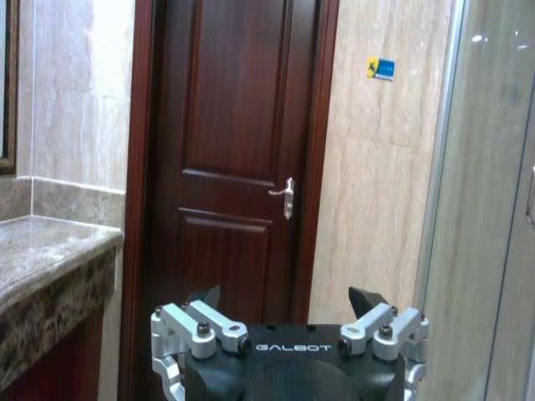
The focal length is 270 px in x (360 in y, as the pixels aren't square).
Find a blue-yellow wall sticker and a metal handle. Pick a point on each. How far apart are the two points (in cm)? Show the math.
Blue-yellow wall sticker: pixel (381, 68), depth ≈ 117.3 cm
Metal handle: pixel (288, 194), depth ≈ 124.1 cm
Offset in the image plane ≈ 56.8 cm
Depth offset = 124.1 − 117.3 = 6.8 cm
Distance = √(offset in the image plane² + depth offset²) = √(56.8² + 6.8²) = 57.2 cm
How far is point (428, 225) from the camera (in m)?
1.189
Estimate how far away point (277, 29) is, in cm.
122.3
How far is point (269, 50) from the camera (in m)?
1.225
